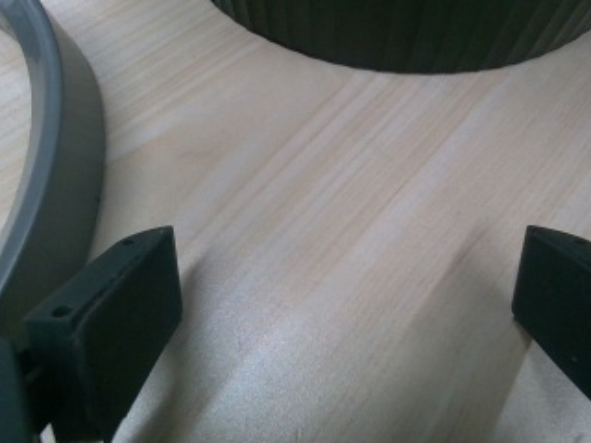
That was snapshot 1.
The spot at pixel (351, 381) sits 9.3 centimeters from the camera.
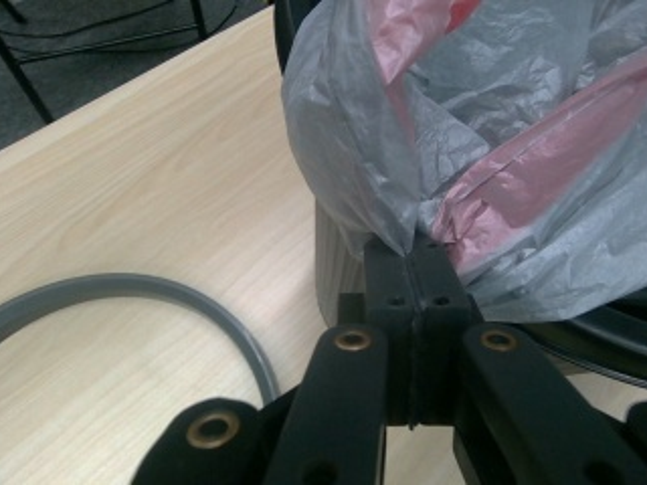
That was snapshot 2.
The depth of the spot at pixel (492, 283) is 10.5 centimeters.
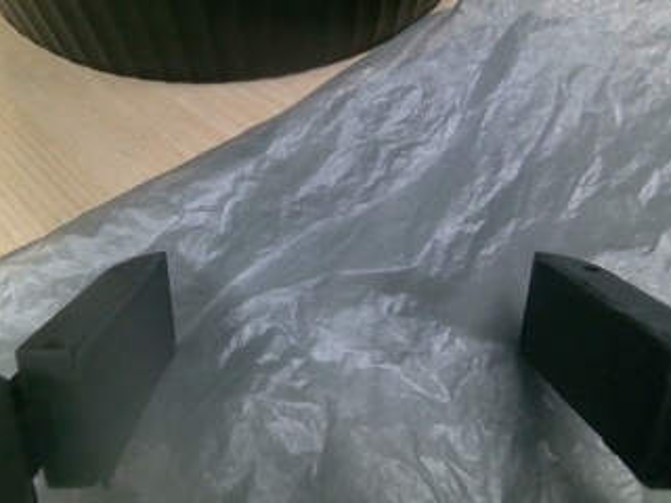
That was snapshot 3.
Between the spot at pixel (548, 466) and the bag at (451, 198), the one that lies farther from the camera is the bag at (451, 198).
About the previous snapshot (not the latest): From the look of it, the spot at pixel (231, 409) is 6.1 centimeters from the camera.
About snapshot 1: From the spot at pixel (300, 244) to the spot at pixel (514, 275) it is 5.8 centimeters.
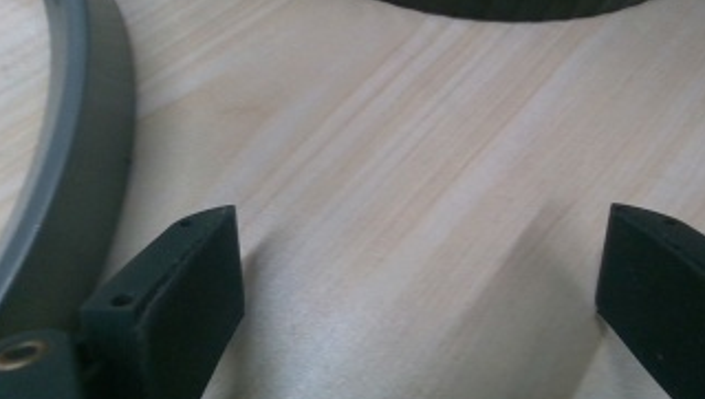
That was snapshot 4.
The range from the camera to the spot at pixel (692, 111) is 12.8 centimeters.
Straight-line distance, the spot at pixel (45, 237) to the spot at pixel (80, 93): 3.2 centimeters.
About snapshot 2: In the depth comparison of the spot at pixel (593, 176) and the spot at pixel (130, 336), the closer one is the spot at pixel (593, 176).
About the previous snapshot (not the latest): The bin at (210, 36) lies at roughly 12.9 centimeters from the camera.
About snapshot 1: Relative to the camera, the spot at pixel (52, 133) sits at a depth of 10.1 centimeters.
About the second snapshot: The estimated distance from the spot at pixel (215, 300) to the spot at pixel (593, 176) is 30.7 centimeters.
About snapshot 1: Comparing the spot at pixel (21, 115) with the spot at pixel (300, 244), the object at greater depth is the spot at pixel (21, 115).
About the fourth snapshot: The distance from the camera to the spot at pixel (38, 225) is 9.0 centimeters.
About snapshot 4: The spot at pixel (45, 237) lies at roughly 9.1 centimeters from the camera.
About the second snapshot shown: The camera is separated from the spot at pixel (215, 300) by 36.5 centimeters.
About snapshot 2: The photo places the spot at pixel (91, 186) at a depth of 40.1 centimeters.
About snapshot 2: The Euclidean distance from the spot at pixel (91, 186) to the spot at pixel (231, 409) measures 39.5 centimeters.
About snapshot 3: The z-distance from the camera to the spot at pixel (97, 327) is 6.3 centimeters.
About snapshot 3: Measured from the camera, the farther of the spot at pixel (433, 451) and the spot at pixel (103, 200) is the spot at pixel (103, 200).
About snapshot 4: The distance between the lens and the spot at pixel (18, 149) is 12.5 centimeters.
